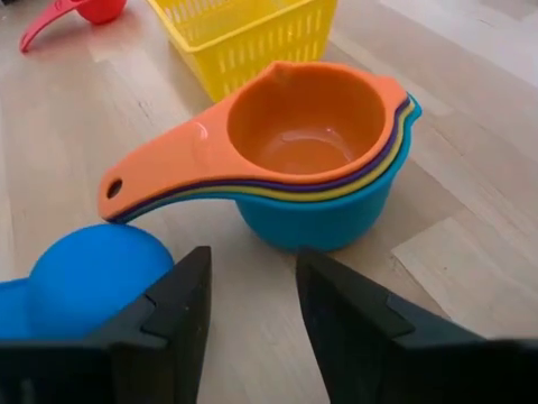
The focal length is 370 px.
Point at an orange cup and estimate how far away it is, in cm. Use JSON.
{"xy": [299, 128], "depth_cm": 19.2}
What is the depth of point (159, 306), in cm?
6.7
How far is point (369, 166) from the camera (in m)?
0.141
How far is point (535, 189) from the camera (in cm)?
18.1
